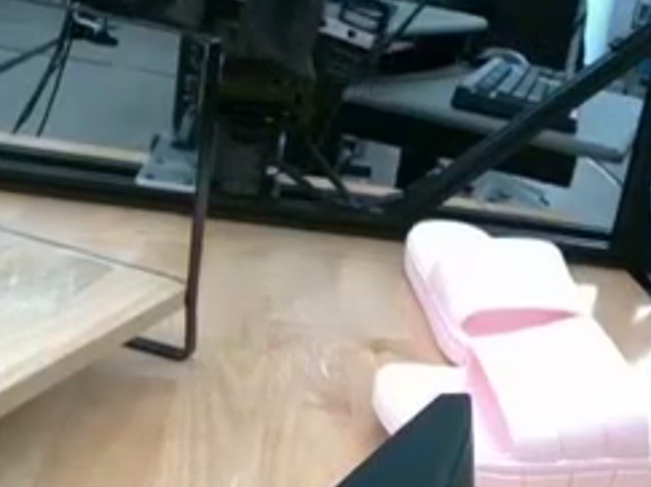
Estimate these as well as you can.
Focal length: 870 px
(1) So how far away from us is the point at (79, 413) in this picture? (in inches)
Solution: It's roughly 18 in from the lens.
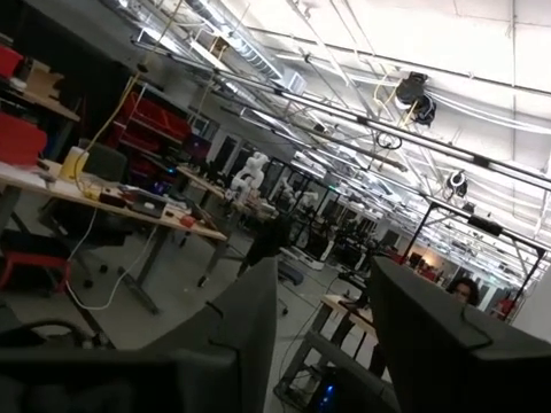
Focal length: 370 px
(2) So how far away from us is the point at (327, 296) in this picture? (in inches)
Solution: It's roughly 109 in from the lens.
